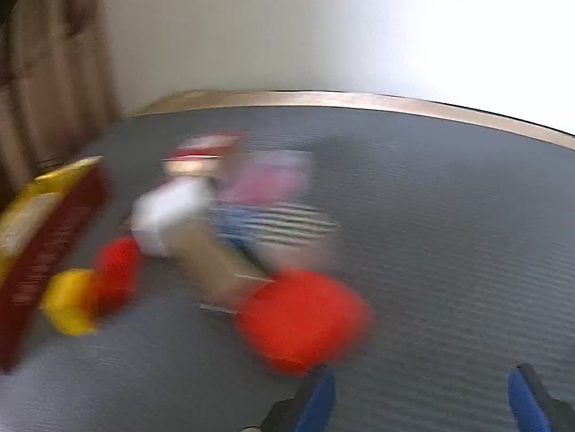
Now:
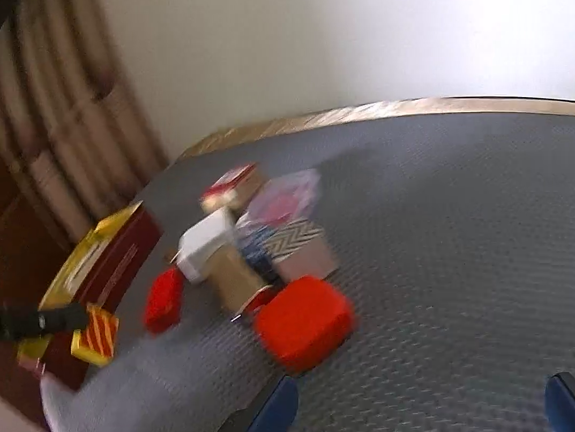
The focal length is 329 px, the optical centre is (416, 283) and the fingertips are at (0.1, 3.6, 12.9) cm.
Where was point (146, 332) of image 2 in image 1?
[94, 310]
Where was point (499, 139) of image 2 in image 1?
[488, 154]
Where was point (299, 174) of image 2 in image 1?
[280, 154]
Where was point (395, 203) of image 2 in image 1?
[391, 203]
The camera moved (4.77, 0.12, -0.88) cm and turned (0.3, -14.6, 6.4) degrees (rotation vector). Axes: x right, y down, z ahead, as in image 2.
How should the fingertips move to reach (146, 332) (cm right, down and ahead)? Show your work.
In image 1: (94, 310)
Lens distortion: too large to triangulate
Estimated depth ≈ 20.6 cm
Right of the camera ≈ -22.9 cm
Down from the camera ≈ 4.2 cm
From the fingertips = (right, down, depth) - fingertips = (-22.9, 4.2, 20.6) - (0.1, 3.6, 12.9) = (-23.0, 0.6, 7.7) cm
Would the fingertips close on that exact spot? no
